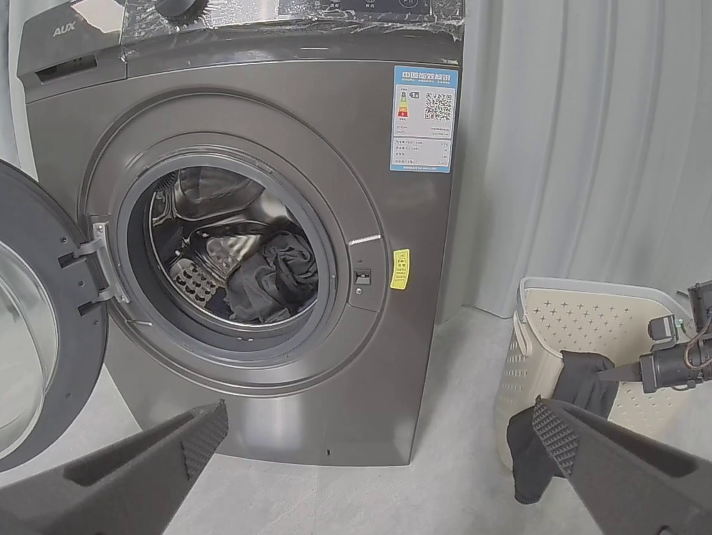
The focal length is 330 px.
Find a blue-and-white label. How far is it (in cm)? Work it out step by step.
Location: (426, 93)
Edge pixels: (420, 171), (426, 67)
Span in the image = √((426 - 420)² + (171 - 67)²) = 104 px
True span ≈ 11.0 cm
Distance from the camera = focal length × true span / span in the image = 330 × 11.0 / 104 = 34.9 cm
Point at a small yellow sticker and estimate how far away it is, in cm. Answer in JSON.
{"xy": [401, 254], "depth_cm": 39.2}
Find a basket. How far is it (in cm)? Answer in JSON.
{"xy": [560, 314], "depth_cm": 67.2}
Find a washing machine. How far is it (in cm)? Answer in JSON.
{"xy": [230, 227], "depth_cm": 70.6}
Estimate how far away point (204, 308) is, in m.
0.528
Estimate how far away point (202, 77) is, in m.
0.306
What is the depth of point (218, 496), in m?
0.503
